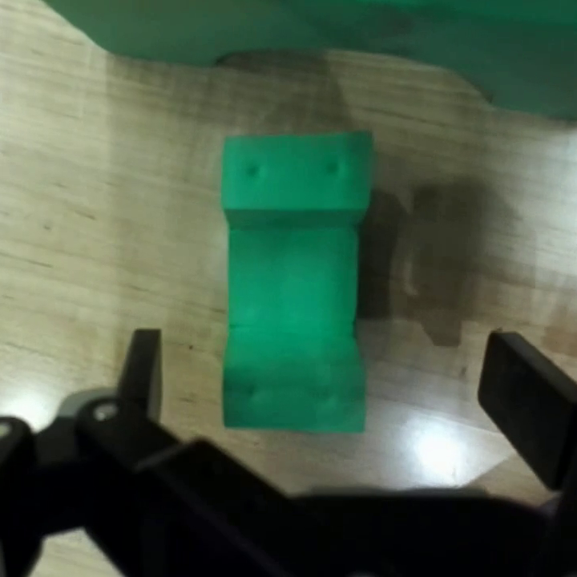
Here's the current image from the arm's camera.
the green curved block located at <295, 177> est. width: 3.6 centimeters
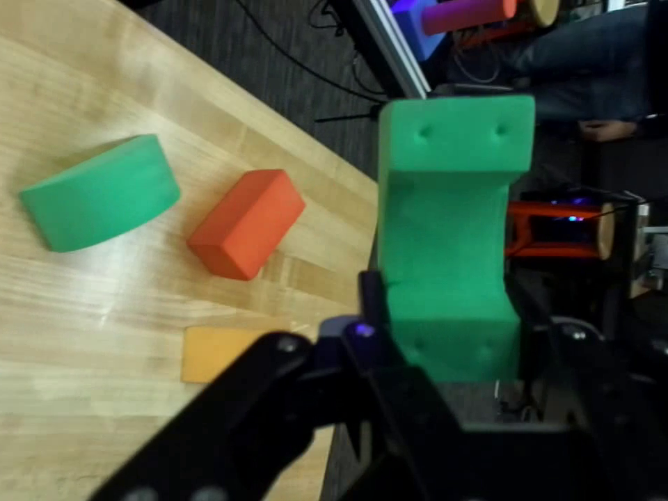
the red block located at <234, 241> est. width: 5.0 centimeters
